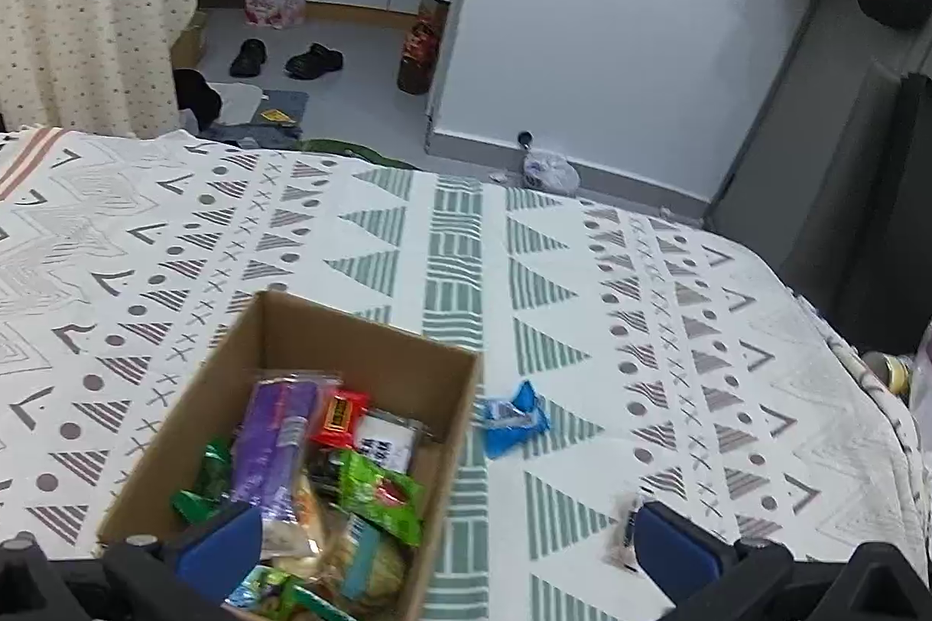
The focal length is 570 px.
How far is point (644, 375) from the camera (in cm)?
50.9
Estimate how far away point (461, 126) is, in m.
1.561
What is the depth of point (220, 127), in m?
1.503
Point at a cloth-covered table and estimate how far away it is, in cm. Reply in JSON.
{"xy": [37, 13], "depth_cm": 54.1}
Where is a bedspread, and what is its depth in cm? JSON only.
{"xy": [76, 318], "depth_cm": 42.5}
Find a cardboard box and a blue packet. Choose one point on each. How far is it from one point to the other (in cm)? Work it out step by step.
Cardboard box: at (436, 411), depth ≈ 39.1 cm
Blue packet: at (511, 417), depth ≈ 41.9 cm
Gap across the image ≈ 5.6 cm
Depth gap = 41.9 − 39.1 = 2.8 cm
Straight-line distance = √(gap across the image² + depth gap²) = √(5.6² + 2.8²) = 6.3 cm
